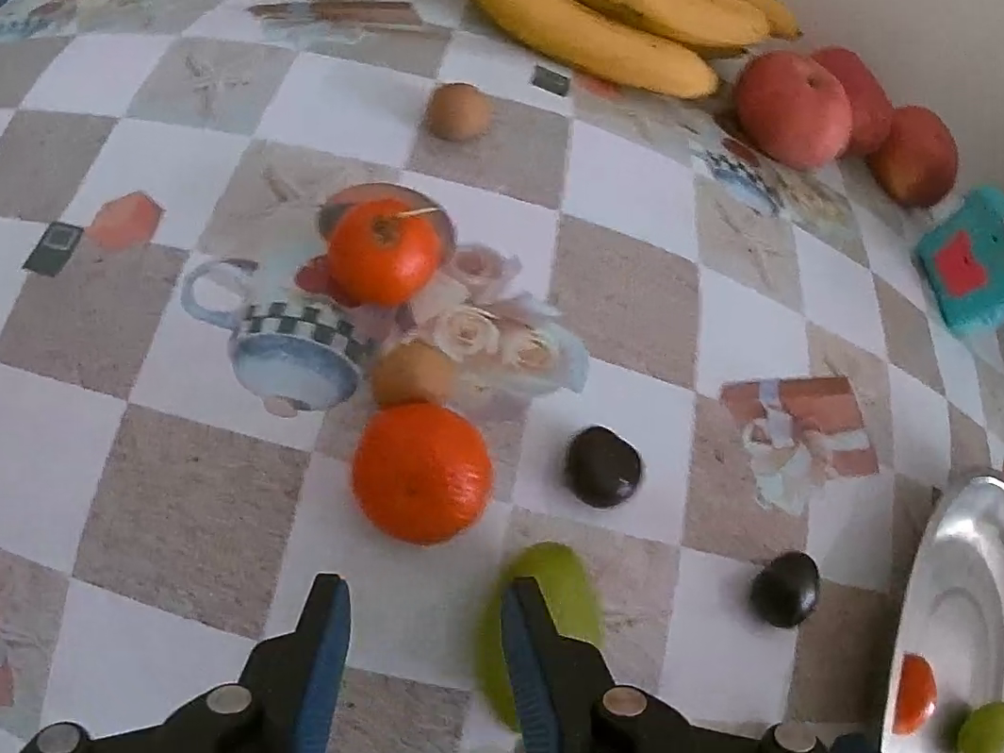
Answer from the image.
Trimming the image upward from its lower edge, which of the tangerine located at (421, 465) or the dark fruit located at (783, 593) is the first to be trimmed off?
the dark fruit
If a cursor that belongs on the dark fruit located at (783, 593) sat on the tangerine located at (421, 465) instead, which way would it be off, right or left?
left
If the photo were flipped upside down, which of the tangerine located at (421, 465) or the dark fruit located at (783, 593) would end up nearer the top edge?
the dark fruit
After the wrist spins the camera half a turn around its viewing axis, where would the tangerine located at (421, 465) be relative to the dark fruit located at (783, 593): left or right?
right
